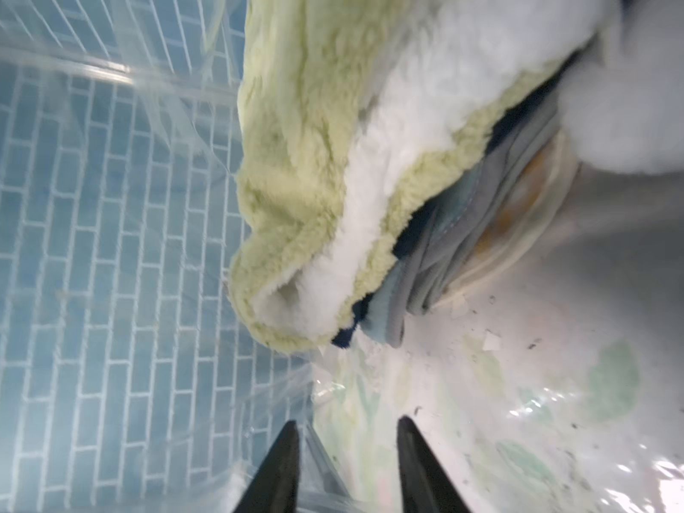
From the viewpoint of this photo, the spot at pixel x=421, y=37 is 79 mm away.
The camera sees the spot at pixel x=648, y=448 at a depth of 111 mm.
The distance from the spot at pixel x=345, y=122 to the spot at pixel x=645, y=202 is 123 mm.
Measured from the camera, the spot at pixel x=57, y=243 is 566 mm away.
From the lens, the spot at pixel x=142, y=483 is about 563 mm away.
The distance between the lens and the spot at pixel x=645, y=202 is 116 mm.
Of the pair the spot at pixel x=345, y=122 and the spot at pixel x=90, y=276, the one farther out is the spot at pixel x=90, y=276.
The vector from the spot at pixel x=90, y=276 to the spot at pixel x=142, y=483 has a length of 402 mm.
